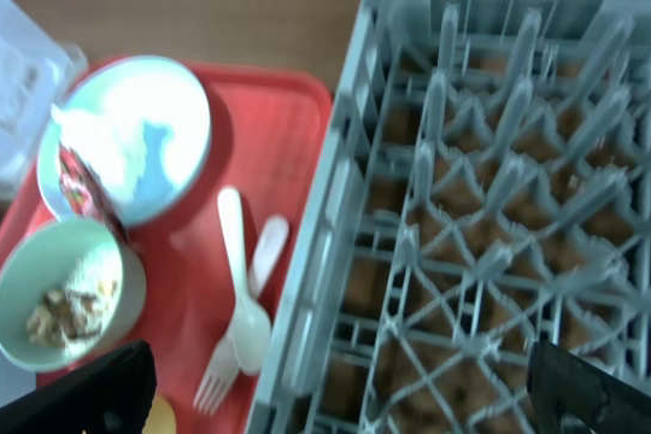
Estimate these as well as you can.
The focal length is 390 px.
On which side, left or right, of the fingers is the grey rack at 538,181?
Right, I think.
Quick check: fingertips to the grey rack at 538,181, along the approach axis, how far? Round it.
The grey rack at 538,181 is 0.20 meters ahead.
